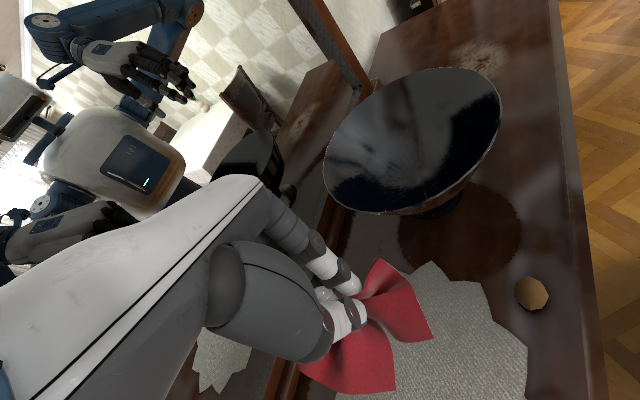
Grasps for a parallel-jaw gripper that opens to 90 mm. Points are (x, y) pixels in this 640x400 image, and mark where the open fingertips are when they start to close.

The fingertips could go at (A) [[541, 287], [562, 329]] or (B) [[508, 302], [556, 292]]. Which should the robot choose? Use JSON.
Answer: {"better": "B", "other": "finger_hits_object"}

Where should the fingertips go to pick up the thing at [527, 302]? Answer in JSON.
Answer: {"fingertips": [[504, 293], [559, 297]]}

